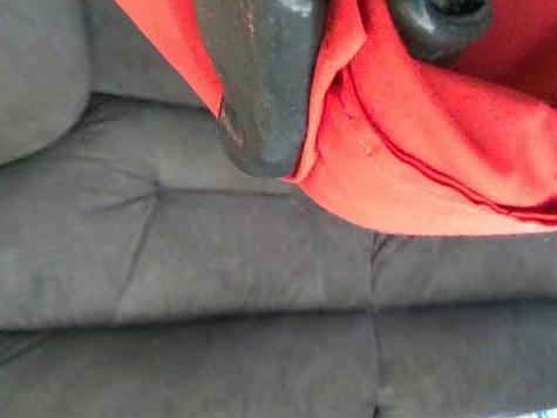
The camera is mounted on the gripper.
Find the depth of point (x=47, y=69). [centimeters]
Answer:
51.8 centimeters.
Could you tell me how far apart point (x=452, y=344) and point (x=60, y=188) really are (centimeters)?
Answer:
67.8 centimeters
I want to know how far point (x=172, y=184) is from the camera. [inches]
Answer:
It's about 27.4 inches away.
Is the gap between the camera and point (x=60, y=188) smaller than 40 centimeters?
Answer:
No
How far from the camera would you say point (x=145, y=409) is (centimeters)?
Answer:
Point (x=145, y=409) sits about 62.7 centimeters away.
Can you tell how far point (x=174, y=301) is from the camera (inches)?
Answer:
About 27.1 inches from the camera.
